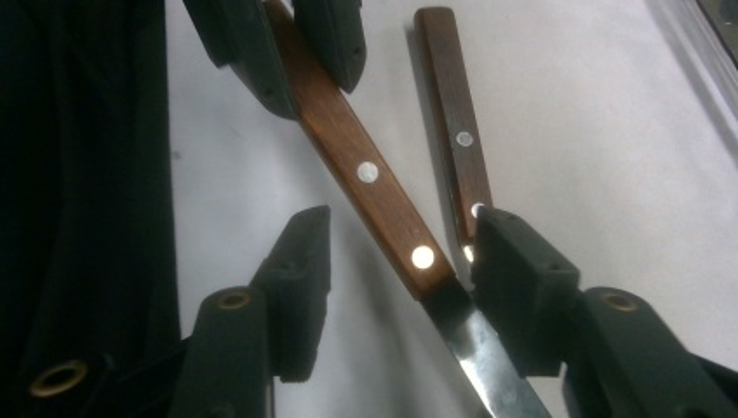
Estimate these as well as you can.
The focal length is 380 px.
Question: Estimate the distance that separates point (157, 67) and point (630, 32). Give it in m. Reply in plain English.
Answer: As the crow flies, point (157, 67) to point (630, 32) is 0.207 m.

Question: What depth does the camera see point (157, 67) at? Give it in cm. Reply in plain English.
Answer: The z-distance from the camera to point (157, 67) is 14.0 cm.

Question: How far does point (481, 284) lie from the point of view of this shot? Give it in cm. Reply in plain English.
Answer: Measured from the camera, point (481, 284) is 8.9 cm away.

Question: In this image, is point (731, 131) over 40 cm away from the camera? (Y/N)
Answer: N

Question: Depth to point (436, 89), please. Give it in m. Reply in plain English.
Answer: Point (436, 89) appears at a camera distance of 0.143 m.

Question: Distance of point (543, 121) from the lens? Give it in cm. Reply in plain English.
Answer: The distance between the lens and point (543, 121) is 15.4 cm.

